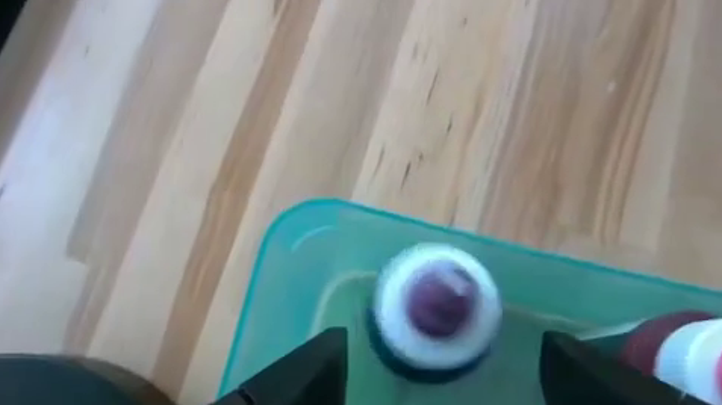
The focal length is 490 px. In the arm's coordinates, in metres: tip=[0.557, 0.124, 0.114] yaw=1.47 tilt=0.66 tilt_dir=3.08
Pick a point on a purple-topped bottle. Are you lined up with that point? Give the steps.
Purple-topped bottle: pixel (436, 309)
Going straight down, the gripper lands at: (441, 388)
Gap right in the picture: about -0.002 m
Gap up in the picture: about 0.022 m
Picture right, in the arm's axes = (cos(yaw), sin(yaw)) = (cos(1.47), sin(1.47)) = (0.101, 0.995)
Picture up, in the arm's axes = (-sin(yaw), cos(yaw)) = (-0.995, 0.101)
Move = gap right * picture right + gap up * picture up = -0.002 * (0.101, 0.995) + 0.022 * (-0.995, 0.101) = (-0.022, 0.000) m
Target = tip + move = (0.557, 0.124) + (-0.022, 0.000) = (0.535, 0.124) m
Length of the move = sqrt((-0.022)^2 + 0.000^2) = 0.022 m
Lined up (within 0.02 m)? 0.022 >= 0.02, so no
